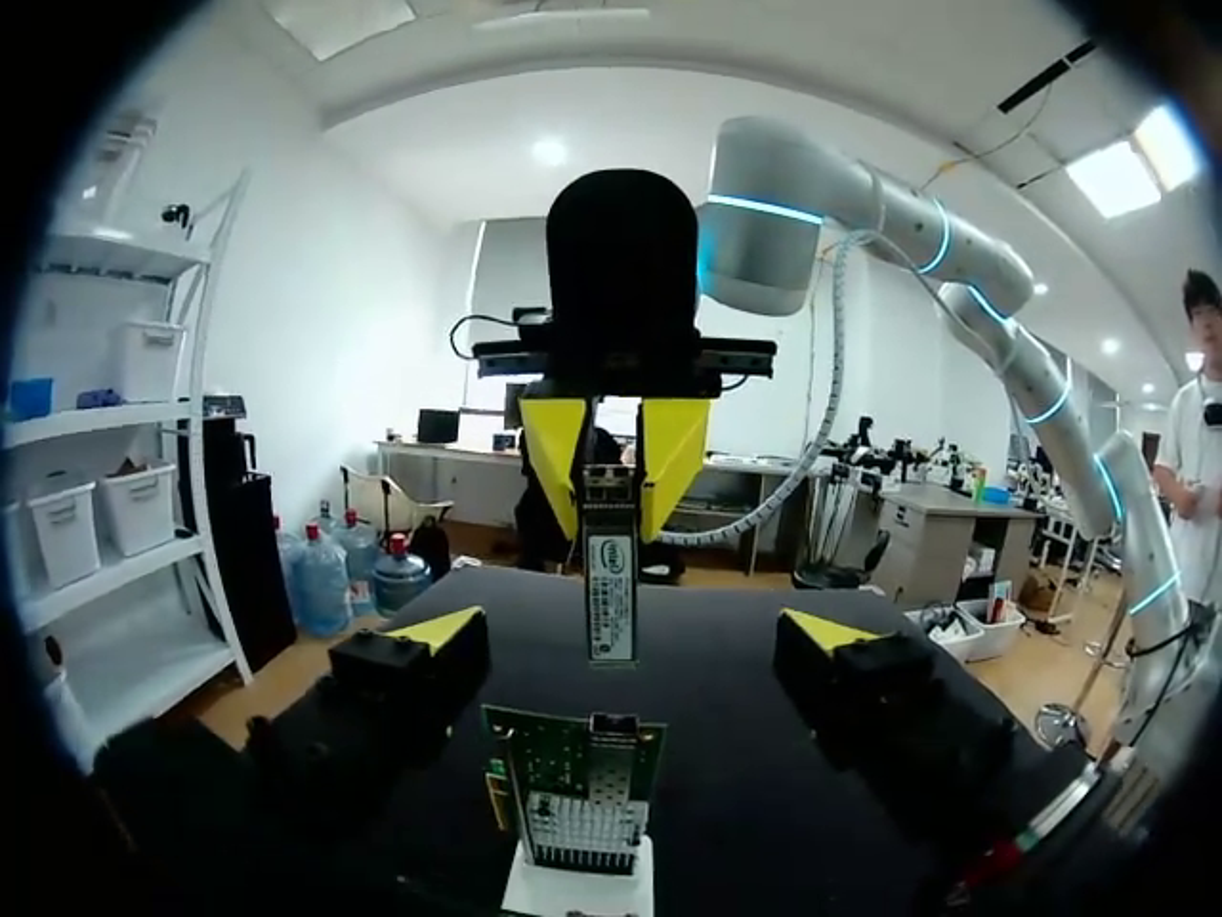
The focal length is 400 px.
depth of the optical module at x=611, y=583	0.099 metres
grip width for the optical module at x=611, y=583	0.014 metres
